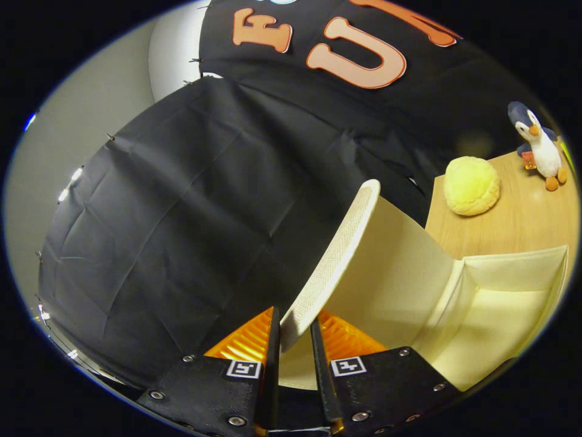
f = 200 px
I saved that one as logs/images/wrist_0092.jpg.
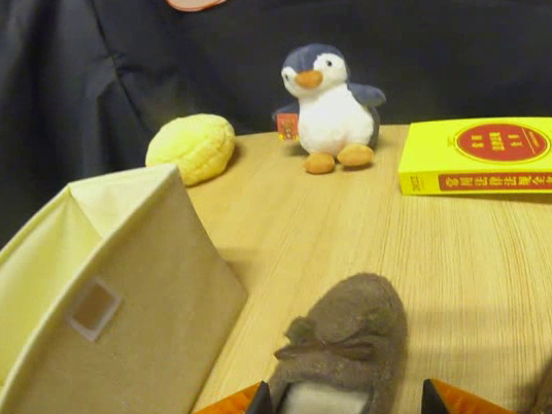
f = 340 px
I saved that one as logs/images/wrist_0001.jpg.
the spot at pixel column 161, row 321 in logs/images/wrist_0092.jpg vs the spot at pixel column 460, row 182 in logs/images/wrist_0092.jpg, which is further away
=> the spot at pixel column 161, row 321 in logs/images/wrist_0092.jpg
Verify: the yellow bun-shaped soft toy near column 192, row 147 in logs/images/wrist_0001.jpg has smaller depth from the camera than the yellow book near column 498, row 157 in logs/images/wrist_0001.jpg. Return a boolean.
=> false
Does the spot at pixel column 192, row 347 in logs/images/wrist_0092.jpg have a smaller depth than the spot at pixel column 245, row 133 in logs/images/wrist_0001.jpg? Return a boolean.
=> true
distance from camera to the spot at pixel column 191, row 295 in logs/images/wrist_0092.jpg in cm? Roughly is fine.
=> 57 centimeters
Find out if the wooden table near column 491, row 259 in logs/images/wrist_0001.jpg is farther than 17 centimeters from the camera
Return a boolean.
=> true
